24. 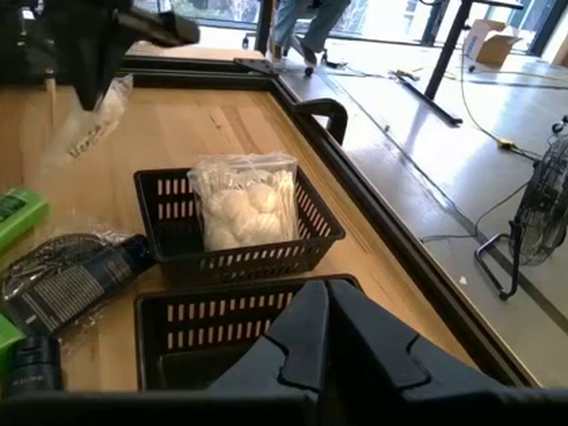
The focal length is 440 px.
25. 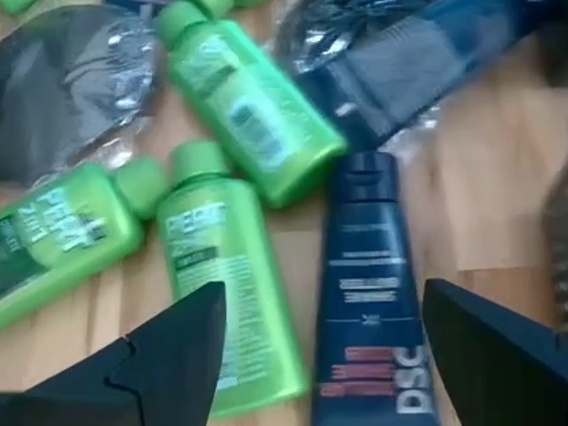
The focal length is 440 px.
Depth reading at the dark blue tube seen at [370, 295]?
5.9 in

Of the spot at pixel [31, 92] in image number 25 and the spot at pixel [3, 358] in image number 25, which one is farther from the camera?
The spot at pixel [31, 92] in image number 25

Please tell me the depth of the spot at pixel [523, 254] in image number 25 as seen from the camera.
6.7 in

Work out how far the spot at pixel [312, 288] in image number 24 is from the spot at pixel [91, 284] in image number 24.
10.1 in

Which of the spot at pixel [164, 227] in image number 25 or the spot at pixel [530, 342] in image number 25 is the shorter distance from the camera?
The spot at pixel [530, 342] in image number 25

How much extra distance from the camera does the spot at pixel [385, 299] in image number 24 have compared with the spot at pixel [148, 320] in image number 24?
4.3 in

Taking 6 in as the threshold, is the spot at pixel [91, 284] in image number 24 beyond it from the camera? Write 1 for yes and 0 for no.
1

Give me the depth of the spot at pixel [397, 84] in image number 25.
6.9 in

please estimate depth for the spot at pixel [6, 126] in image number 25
7.5 in

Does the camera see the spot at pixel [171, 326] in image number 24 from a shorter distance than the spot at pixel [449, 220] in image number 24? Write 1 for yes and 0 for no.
1

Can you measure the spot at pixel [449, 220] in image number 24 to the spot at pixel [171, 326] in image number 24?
75.8 in

